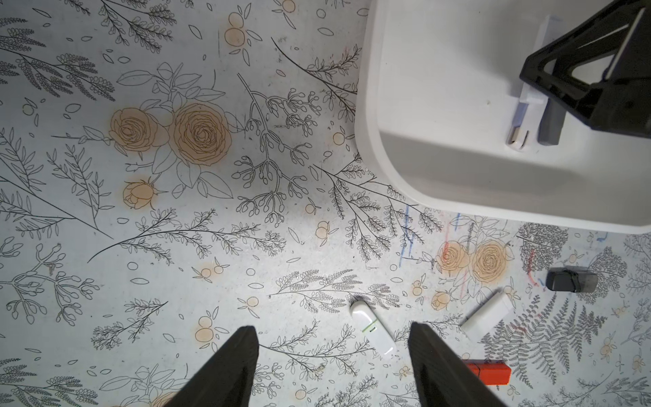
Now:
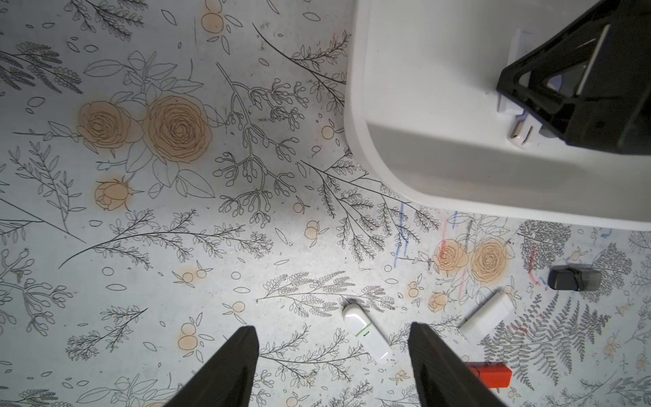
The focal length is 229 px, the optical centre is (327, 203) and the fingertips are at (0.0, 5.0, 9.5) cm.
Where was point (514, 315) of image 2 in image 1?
[513, 315]
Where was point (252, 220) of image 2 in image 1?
[267, 220]
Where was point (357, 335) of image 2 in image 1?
[364, 331]
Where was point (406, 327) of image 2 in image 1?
[410, 324]
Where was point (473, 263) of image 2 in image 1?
[474, 263]
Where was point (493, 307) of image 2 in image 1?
[493, 307]
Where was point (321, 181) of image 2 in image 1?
[332, 184]
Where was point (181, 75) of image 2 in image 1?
[205, 84]
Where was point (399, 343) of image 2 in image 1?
[403, 339]
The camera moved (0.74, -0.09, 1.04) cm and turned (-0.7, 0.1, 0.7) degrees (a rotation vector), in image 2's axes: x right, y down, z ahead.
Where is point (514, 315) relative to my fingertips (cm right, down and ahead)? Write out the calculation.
In image 1: (513, 315)
Lens distortion: small
With the camera's turn undone = (513, 315) rotated by (0.7, -0.1, -0.7) degrees = (513, 309)
Disparity in y = 309 − 315 = -6 px, too small to triangulate
Estimated depth ≈ 21.4 cm
Right of the camera ≈ 17.5 cm
Down from the camera ≈ 9.8 cm
Offset = (right, down, depth) − fingertips = (17.5, 9.8, 21.4) − (0.0, 5.0, 9.5) = (17.5, 4.8, 11.9) cm
Between the fingers? no
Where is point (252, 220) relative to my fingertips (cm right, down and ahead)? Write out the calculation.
In image 1: (267, 220)
Lens distortion: small
With the camera's turn undone = (267, 220) rotated by (0.7, -0.1, -0.7) degrees = (267, 218)
Disparity in x = 267 − 252 = 15 px
Pixels from centre = 267 − 327 = -60 px
Depth = (focal length × move right − pixels from centre × move ahead) ÷ disparity = (229 × 0.74 − (-60) × 1.04) ÷ 15 = (169.46 − (-62.4)) ÷ 15 = 231.86 ÷ 15 = 15.5 cm
Right of the camera = (x − centre x) × depth ÷ focal length = (252 − 327) × 15.5 ÷ 229 = -5.1 cm
Down from the camera = (y − centre y) × depth ÷ focal length = (220 − 203) × 15.5 ÷ 229 = 1.2 cm
Offset = (right, down, depth) − fingertips = (-5.1, 1.2, 15.5) − (0.0, 5.0, 9.5) = (-5.1, -3.8, 6.0) cm
Between the fingers? no
